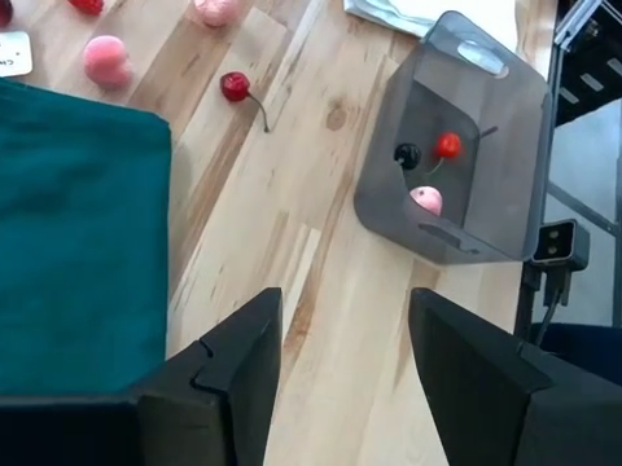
Would the NumPy slice img[:, :img.shape[1] // 2] include the toy?
yes
Would the toy be right of centre in a horizontally flipped copy of this image?
yes
